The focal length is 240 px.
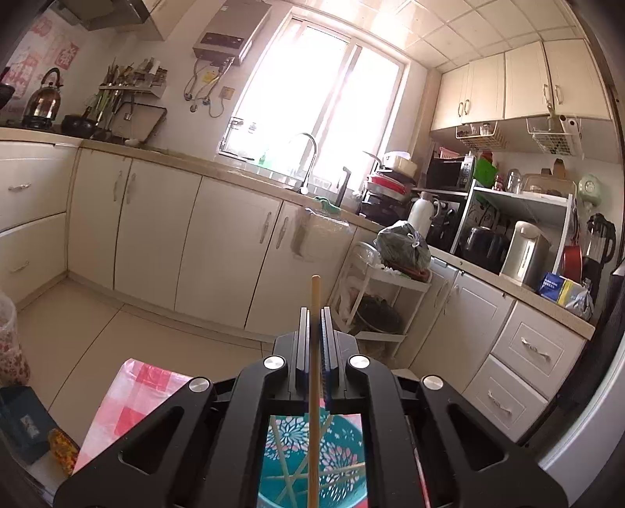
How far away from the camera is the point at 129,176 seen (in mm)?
813

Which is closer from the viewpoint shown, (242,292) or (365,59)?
(242,292)

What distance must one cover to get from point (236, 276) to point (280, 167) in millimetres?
836

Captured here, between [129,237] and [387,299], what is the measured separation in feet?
4.403

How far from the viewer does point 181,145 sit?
4.183ft

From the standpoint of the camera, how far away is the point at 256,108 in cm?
138.4

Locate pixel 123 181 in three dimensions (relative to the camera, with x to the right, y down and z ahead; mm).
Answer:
(-845, -327, 809)

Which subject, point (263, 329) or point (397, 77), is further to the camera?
point (397, 77)

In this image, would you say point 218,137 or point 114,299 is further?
point 218,137

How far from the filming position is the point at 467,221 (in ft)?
3.712

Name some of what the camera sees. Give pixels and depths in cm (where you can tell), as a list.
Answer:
- teal cut-out basket [336, 449]: 18.2 cm
- crowded counter [508, 242]: 92.8 cm
- wooden chopstick [315, 371]

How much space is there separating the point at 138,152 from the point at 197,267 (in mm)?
607

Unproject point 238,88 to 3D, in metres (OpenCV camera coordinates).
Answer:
(-0.478, -1.088, 1.260)

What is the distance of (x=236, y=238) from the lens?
3.336 ft

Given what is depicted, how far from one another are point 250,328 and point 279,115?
1355mm

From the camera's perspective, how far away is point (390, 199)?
1382 mm

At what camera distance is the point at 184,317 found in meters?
1.068

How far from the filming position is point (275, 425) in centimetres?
20.1
